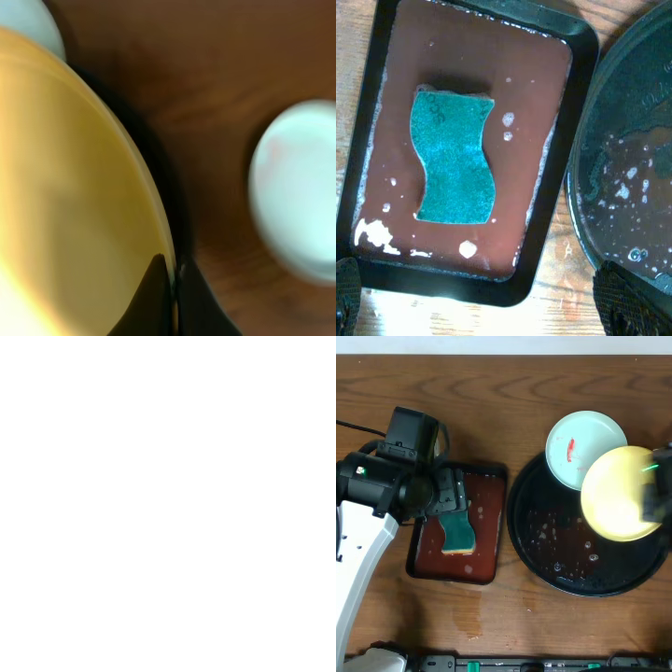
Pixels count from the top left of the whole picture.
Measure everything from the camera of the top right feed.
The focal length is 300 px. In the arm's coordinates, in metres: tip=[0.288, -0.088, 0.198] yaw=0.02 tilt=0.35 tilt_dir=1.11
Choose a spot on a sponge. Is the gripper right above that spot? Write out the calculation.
Sponge: pixel (456, 153)
Going straight down, the gripper lands at: (442, 177)
Offset right in the picture ≈ 0.011 m
Offset up in the picture ≈ 0.022 m
Picture right, in the arm's axes = (cos(yaw), sin(yaw)) = (cos(0.02), sin(0.02)) = (1.000, 0.020)
Picture up, in the arm's axes = (-sin(yaw), cos(yaw)) = (-0.020, 1.000)
Move = offset right · picture right + offset up · picture up = 0.011 · (1.000, 0.020) + 0.022 · (-0.020, 1.000) = (0.011, 0.022) m
Goal = tip + move = (0.288, -0.088) + (0.011, 0.022) = (0.299, -0.066) m
Distance to move = √(0.011² + 0.022²) = 0.025 m
Lined up (within 0.02 m)? 0.025 ≥ 0.02, so no
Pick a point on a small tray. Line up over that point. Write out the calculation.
Small tray: pixel (369, 168)
Going straight down, the gripper lands at: (442, 177)
Offset right in the picture ≈ -0.068 m
Offset up in the picture ≈ 0.005 m
Picture right, in the arm's axes = (cos(yaw), sin(yaw)) = (cos(0.02), sin(0.02)) = (1.000, 0.020)
Picture up, in the arm's axes = (-sin(yaw), cos(yaw)) = (-0.020, 1.000)
Move = offset right · picture right + offset up · picture up = -0.068 · (1.000, 0.020) + 0.005 · (-0.020, 1.000) = (-0.068, 0.004) m
Goal = tip + move = (0.288, -0.088) + (-0.068, 0.004) = (0.220, -0.084) m
Distance to move = √((-0.068)² + 0.004²) = 0.068 m
Lined up before the move (within 0.02 m)? 0.068 ≥ 0.02, so no
